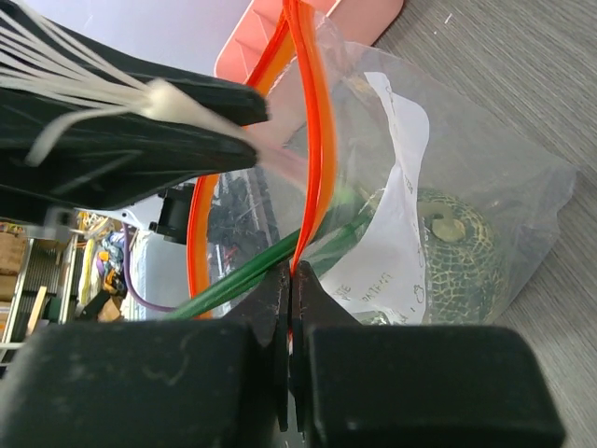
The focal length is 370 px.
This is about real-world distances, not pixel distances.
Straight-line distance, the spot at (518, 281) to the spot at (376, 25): 34 cm.
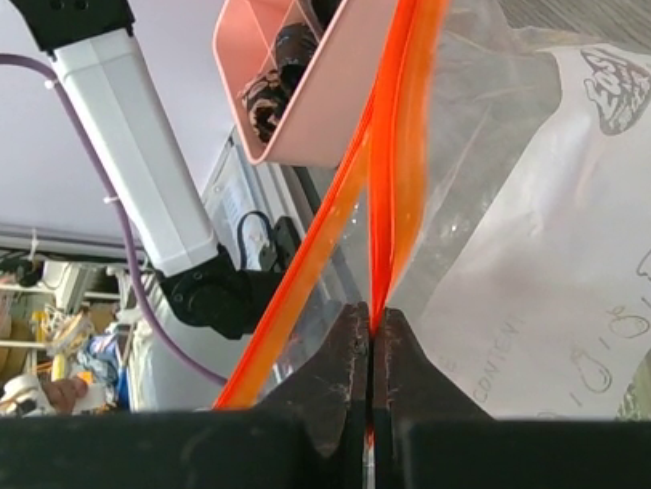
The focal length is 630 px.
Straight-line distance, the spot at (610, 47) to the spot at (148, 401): 87 cm.
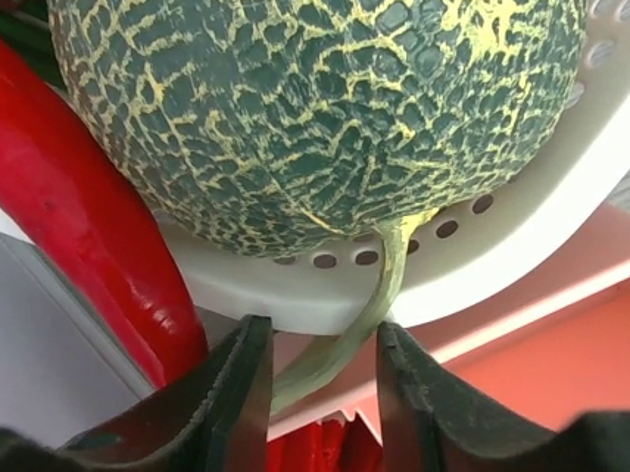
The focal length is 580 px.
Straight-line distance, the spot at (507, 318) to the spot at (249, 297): 7 cm.
